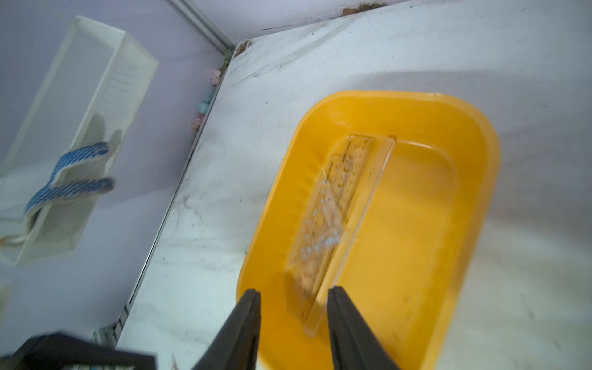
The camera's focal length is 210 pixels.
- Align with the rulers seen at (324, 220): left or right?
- Right, that's it.
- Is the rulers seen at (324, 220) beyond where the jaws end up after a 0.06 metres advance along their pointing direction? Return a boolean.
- True
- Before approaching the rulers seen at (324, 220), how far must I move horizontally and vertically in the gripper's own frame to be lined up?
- Move the gripper 0.036 metres right and 0.062 metres down.
